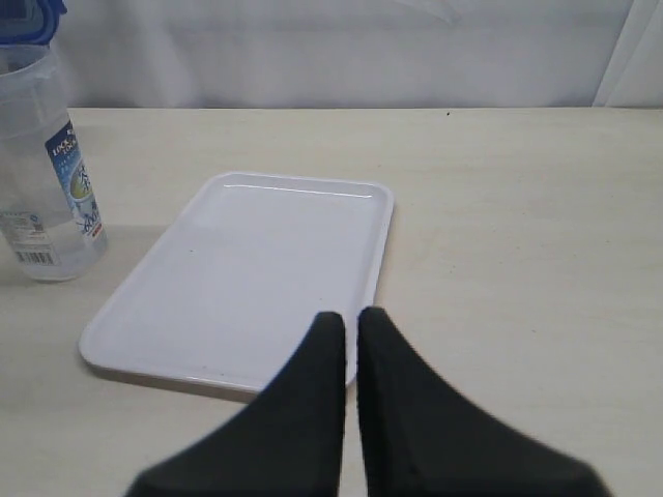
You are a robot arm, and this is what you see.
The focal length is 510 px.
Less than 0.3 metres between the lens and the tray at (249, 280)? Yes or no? No
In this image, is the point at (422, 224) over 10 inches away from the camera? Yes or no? Yes
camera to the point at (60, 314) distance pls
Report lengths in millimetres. 393 millimetres
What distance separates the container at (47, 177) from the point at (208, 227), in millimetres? 142 millimetres
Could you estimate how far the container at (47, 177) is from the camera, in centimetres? 38.3 centimetres
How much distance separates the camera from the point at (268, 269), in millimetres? 428 millimetres
